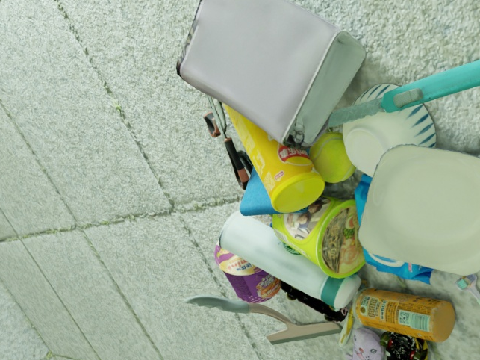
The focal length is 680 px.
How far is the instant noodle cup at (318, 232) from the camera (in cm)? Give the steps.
Edges: (271, 226), (358, 226)
Real size parallel to the image plane ≈ 12.3 cm
Size in pixels = 358 - 271 = 87 px
Depth = focal length · real size / size in pixels = 680 · 12.3 / 87 = 96.1 cm
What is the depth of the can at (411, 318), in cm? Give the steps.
Edges: (354, 304), (454, 324)
Real size parallel to the image plane ≈ 14.6 cm
Size in pixels = √((454 - 354)² + (324 - 304)²) = 102 px
Depth = focal length · real size / size in pixels = 680 · 14.6 / 102 = 97.3 cm
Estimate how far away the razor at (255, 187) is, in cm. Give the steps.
Edges: (239, 151), (269, 215)
Real size parallel to the image plane ≈ 11.1 cm
Size in pixels = √((269 - 239)² + (215 - 151)²) = 71 px
Depth = focal length · real size / size in pixels = 680 · 11.1 / 71 = 106.3 cm
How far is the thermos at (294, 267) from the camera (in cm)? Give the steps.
Edges: (223, 224), (353, 297)
Real size parallel to the image plane ≈ 22.7 cm
Size in pixels = √((353 - 223)² + (297 - 224)²) = 149 px
Depth = focal length · real size / size in pixels = 680 · 22.7 / 149 = 103.6 cm
